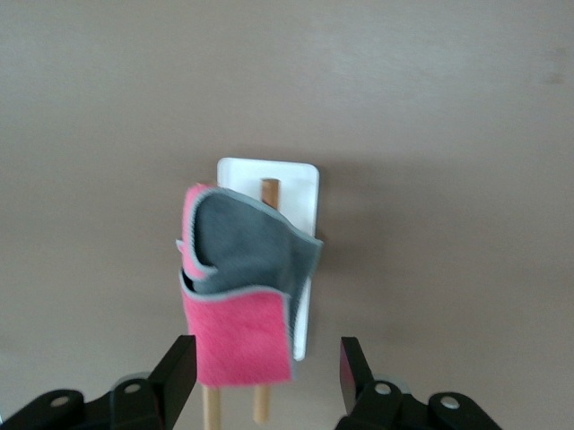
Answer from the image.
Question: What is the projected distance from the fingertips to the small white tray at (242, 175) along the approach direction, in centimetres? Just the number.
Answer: 21.6

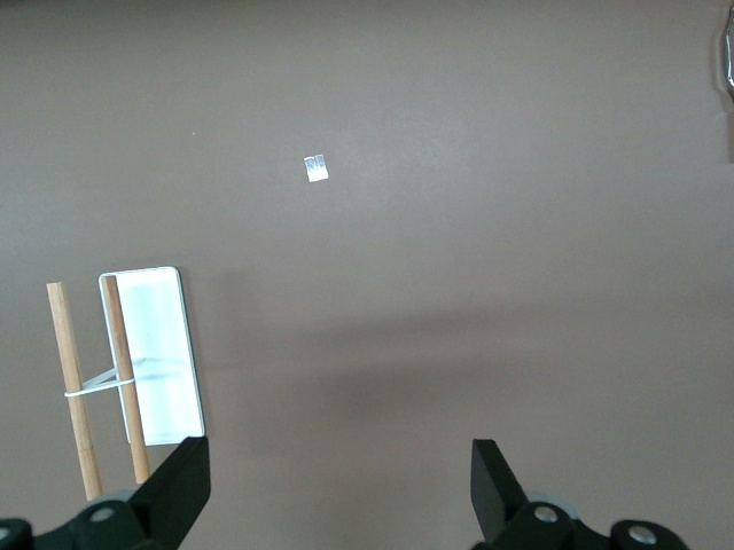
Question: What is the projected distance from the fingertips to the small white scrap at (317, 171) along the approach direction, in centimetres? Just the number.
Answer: 40.8

